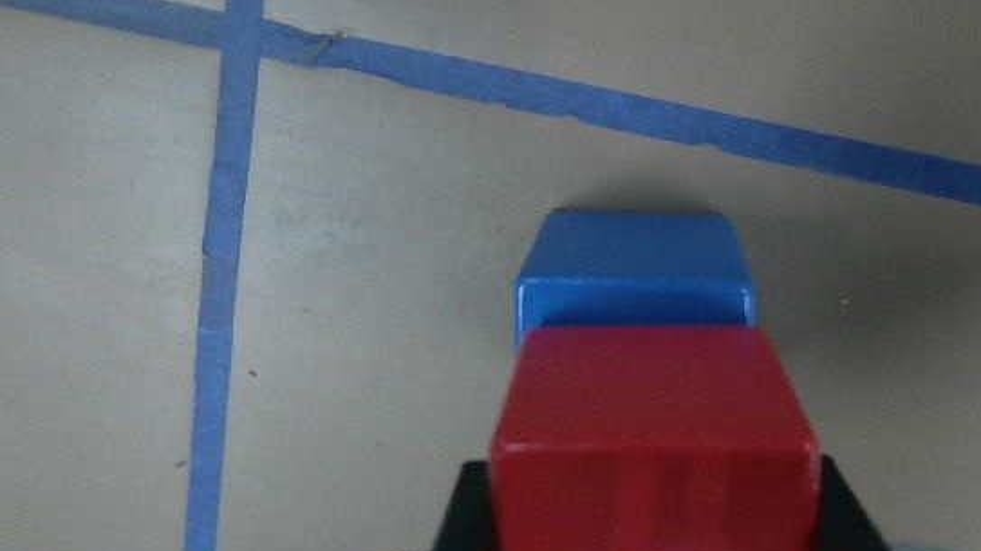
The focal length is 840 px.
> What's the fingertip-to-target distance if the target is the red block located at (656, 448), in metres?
Close to 0.039 m.
